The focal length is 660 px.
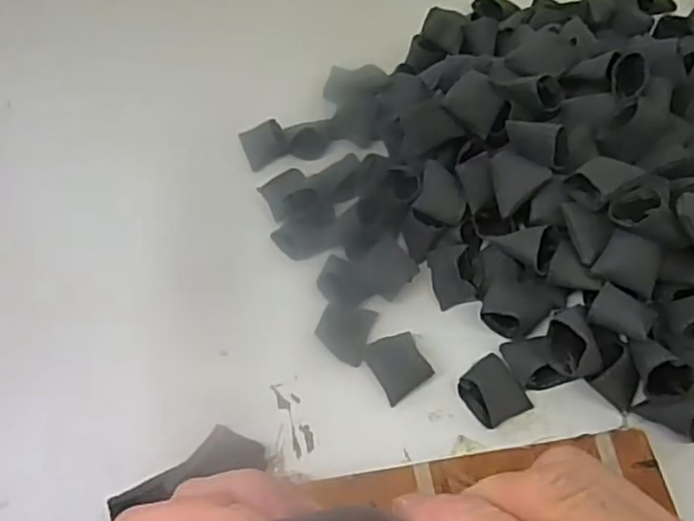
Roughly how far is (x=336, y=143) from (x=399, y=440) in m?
0.25

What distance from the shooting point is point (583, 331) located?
394 millimetres

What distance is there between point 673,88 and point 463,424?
0.28 metres

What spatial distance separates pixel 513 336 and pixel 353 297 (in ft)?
0.36

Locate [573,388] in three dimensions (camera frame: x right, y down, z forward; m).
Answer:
(0.142, 0.080, 0.415)

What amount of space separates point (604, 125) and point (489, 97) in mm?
81

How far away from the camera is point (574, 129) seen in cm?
45.9

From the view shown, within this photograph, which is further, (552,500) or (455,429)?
(455,429)

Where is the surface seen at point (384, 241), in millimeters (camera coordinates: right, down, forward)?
(27, -13, 471)

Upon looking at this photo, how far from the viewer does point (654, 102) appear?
45.3cm

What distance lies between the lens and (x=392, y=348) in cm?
43.8

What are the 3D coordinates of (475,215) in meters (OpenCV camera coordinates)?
(0.090, -0.032, 0.467)

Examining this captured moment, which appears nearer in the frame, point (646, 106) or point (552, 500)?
point (552, 500)

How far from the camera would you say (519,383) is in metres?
0.42

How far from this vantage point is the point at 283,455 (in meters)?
0.41

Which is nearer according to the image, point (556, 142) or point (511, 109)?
point (556, 142)

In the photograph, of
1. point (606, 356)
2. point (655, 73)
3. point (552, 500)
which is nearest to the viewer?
point (552, 500)

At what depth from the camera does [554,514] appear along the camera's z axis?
14.2 centimetres

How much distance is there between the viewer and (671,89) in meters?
0.47

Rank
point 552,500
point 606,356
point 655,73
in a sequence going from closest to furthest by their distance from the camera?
point 552,500 → point 606,356 → point 655,73

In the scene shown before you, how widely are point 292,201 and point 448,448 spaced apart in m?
0.21

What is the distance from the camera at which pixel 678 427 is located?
38.6cm

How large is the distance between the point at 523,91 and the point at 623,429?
236mm
